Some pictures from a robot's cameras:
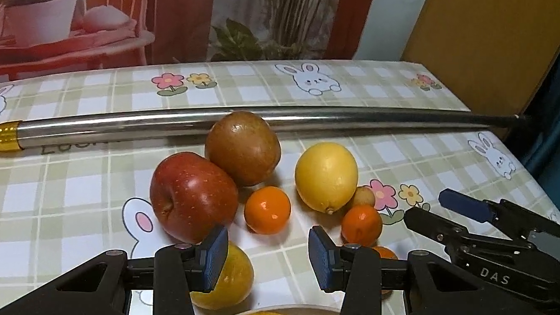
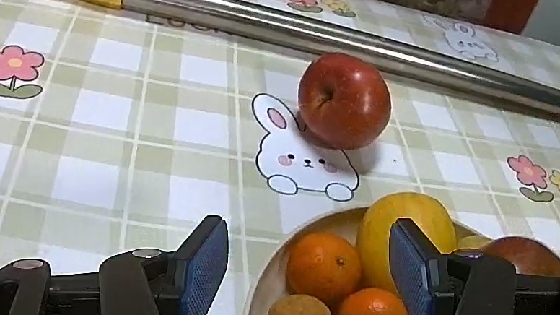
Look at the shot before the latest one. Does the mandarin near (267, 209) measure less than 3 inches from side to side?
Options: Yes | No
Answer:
Yes
